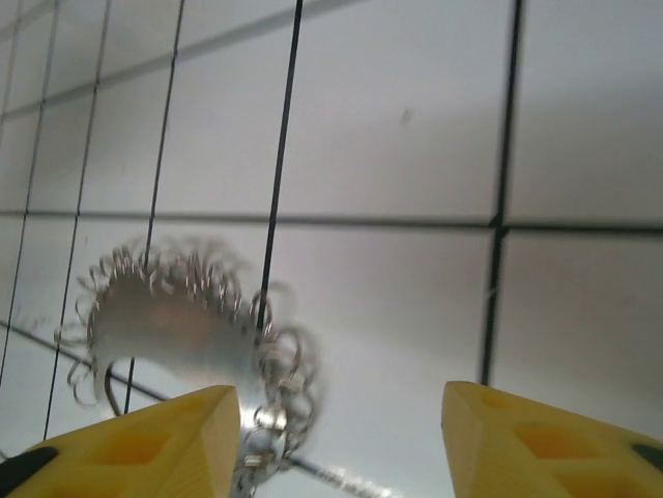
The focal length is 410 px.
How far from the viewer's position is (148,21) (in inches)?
10.80

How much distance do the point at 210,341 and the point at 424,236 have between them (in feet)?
0.39

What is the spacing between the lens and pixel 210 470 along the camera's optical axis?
0.07 metres

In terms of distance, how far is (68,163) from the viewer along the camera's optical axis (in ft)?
1.05

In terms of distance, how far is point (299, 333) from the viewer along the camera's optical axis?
0.17 metres

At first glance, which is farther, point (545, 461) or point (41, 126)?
point (41, 126)

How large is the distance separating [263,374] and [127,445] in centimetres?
11.2

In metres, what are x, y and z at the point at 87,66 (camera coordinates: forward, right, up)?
(0.321, -0.193, 0.147)

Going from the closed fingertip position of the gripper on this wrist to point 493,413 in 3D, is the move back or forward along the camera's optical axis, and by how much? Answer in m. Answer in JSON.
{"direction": "back", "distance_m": 0.020}

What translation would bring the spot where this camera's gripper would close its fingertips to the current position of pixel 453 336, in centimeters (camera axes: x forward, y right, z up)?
(4.3, 3.9, 0.7)

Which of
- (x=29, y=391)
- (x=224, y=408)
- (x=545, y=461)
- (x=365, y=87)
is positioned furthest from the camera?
(x=29, y=391)

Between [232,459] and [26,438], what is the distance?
323 millimetres

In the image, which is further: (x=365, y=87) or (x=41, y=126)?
(x=41, y=126)

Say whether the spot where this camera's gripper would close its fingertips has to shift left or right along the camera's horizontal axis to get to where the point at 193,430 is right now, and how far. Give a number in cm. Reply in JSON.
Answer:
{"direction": "left", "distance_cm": 2.6}

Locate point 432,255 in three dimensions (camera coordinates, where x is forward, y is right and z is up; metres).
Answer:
(0.143, 0.035, -0.001)

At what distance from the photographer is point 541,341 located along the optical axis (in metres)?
0.12

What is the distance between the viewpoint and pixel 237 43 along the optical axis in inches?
8.55

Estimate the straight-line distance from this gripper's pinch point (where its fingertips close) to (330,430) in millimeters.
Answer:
74

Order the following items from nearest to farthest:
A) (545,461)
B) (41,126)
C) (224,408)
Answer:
(545,461)
(224,408)
(41,126)

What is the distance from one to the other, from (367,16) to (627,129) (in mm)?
110

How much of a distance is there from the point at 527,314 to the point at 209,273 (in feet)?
0.49

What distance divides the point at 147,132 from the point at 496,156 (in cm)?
21.7

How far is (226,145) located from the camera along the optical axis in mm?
213

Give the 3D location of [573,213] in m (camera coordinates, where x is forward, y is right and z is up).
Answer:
(0.120, 0.072, 0.012)

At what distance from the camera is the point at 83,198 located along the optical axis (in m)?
0.30

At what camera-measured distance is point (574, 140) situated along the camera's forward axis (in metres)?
0.12
